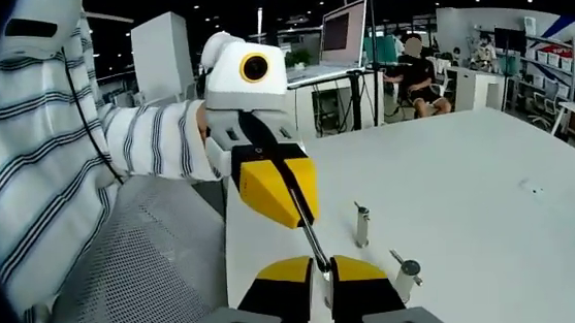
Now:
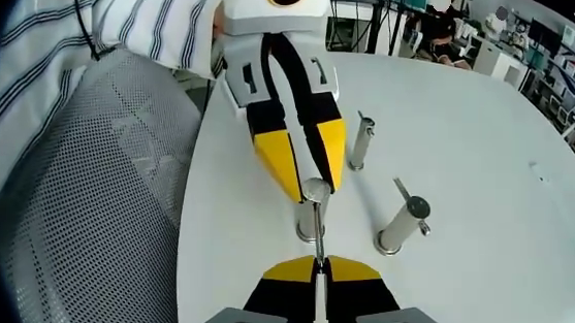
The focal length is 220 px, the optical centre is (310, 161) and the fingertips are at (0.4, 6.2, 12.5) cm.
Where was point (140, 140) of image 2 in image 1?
[177, 248]
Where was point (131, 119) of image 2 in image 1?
[166, 231]
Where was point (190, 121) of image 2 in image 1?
[216, 228]
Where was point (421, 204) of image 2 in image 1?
[413, 265]
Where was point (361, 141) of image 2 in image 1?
[362, 226]
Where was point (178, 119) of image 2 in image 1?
[205, 228]
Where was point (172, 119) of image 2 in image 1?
[200, 228]
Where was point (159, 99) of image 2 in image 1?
[185, 213]
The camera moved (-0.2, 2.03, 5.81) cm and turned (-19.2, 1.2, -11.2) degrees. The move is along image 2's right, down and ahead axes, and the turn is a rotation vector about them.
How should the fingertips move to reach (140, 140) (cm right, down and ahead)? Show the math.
In image 1: (177, 248)
Lens distortion: too large to triangulate
Estimated depth ≈ 18.7 cm
Right of the camera ≈ -18.5 cm
Down from the camera ≈ -2.2 cm
From the fingertips = (right, down, depth) − fingertips = (-18.5, -2.2, 18.7) − (0.4, 6.2, 12.5) = (-18.9, -8.4, 6.2) cm
If I closed now, would that point be between the fingertips? no
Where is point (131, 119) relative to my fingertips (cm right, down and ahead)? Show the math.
In image 1: (166, 231)
Lens distortion: too large to triangulate
Estimated depth ≈ 17.7 cm
Right of the camera ≈ -19.4 cm
Down from the camera ≈ -4.6 cm
From the fingertips = (right, down, depth) − fingertips = (-19.4, -4.6, 17.7) − (0.4, 6.2, 12.5) = (-19.8, -10.8, 5.2) cm
If I closed now, would that point be between the fingertips? no
